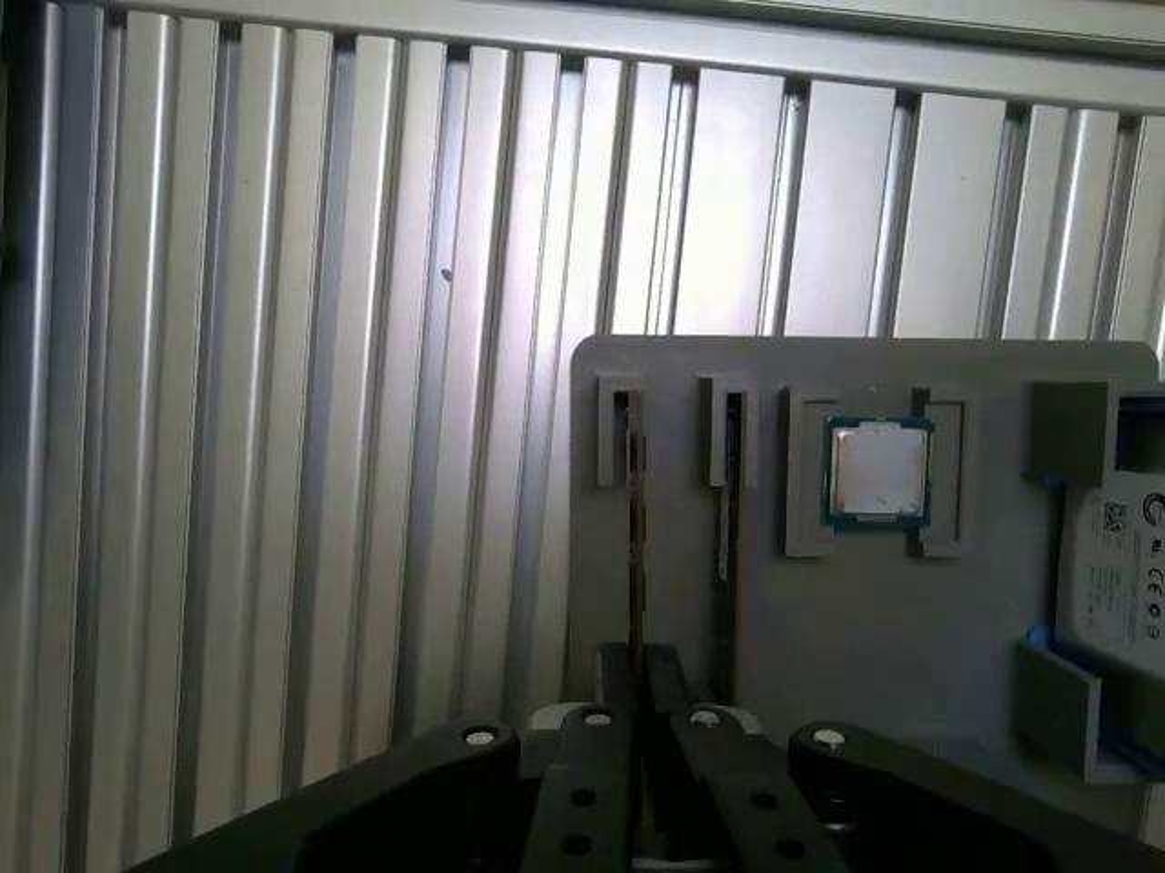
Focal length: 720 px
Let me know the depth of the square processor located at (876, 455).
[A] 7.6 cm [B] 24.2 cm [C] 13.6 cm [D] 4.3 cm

B

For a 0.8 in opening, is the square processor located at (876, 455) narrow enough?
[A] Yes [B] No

B

